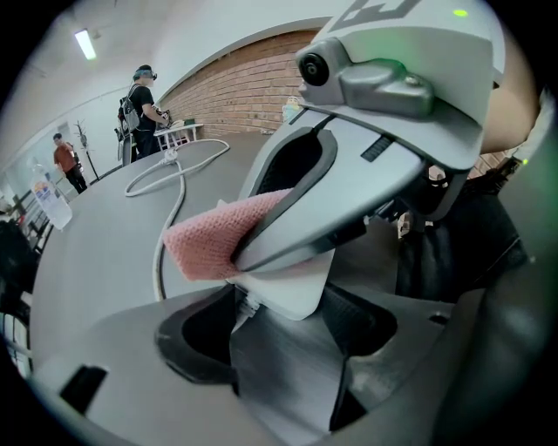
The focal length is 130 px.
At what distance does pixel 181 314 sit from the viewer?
2.9 centimetres

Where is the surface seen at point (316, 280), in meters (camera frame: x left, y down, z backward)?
(-0.027, 0.044, -0.090)

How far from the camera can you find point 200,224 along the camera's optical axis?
65 millimetres

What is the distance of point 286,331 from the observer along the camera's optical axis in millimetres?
85

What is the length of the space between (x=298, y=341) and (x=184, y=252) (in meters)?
0.102

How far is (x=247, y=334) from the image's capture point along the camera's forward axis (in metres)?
0.081

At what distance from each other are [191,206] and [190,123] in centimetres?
219.8

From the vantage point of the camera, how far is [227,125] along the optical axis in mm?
1126

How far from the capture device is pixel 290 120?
0.324ft

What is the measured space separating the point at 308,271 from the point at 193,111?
7.818 feet

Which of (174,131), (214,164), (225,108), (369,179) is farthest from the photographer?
(174,131)

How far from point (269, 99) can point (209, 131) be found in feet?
3.460

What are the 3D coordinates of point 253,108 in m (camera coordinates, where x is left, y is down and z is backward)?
(0.212, -0.914, -0.859)

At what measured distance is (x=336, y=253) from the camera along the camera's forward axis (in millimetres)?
142

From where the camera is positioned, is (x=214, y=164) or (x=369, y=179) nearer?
(x=369, y=179)

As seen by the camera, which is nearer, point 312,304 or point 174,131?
point 312,304

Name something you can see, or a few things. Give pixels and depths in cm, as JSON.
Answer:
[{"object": "cloth", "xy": [214, 243], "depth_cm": 7.4}, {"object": "strip", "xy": [292, 282], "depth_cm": 8.7}]

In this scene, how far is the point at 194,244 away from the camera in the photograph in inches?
2.54
